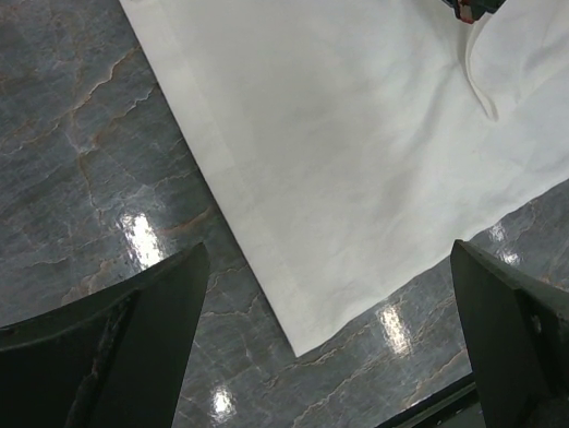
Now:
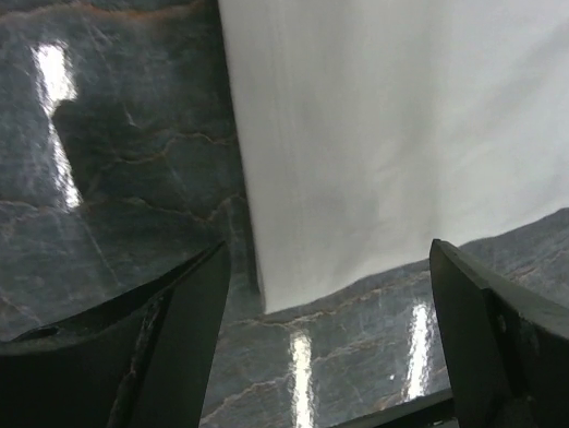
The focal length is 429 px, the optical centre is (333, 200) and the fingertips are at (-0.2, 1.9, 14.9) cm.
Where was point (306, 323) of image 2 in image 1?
[328, 358]
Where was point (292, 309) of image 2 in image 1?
[314, 350]
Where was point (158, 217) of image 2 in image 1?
[222, 319]
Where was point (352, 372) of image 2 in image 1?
[373, 385]
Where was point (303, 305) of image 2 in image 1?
[320, 346]
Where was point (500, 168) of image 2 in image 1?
[415, 225]
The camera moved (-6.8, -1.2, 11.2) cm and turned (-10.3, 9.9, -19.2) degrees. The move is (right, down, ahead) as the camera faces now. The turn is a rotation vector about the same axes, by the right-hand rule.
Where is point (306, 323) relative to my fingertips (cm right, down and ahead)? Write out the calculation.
Same point in image 1: (328, 358)
Lens distortion: small
With the camera's turn undone = (328, 358) rotated by (10.3, -9.9, 19.2) degrees = (218, 257)
Shift in x = 218 - 306 = -88 px
Pixels from centre = 218 - 333 = -115 px
Depth = (focal length × move right - pixels from centre × move ahead) / shift = (429 × (-6.8) - (-115) × 11.2) / (-88) = (-2917.2 - (-1288)) / (-88) = -1629.2 / (-88) = 18.5 cm
Right of the camera = (x - centre x) × depth / focal length = (306 - 333) × 18.5 / 429 = -1.2 cm
Down from the camera = (y - centre y) × depth / focal length = (323 - 200) × 18.5 / 429 = 5.3 cm
Offset = (right, down, depth) - fingertips = (-1.2, 5.3, 18.5) - (-0.2, 1.9, 14.9) = (-1.0, 3.4, 3.6) cm
Would closing now pinch that exact spot? no
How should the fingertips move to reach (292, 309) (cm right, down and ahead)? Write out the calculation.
Same point in image 1: (314, 350)
Lens distortion: small
With the camera's turn undone = (314, 350) rotated by (10.3, -9.9, 19.2) degrees = (206, 246)
Shift in x = 206 - 292 = -86 px
Pixels from centre = 206 - 333 = -127 px
Depth = (focal length × move right - pixels from centre × move ahead) / shift = (429 × (-6.8) - (-127) × 11.2) / (-86) = (-2917.2 - (-1422.4)) / (-86) = -1494.8 / (-86) = 17.4 cm
Right of the camera = (x - centre x) × depth / focal length = (292 - 333) × 17.4 / 429 = -1.7 cm
Down from the camera = (y - centre y) × depth / focal length = (309 - 200) × 17.4 / 429 = 4.4 cm
Offset = (right, down, depth) - fingertips = (-1.7, 4.4, 17.4) - (-0.2, 1.9, 14.9) = (-1.5, 2.5, 2.5) cm
Would closing now pinch that exact spot? no
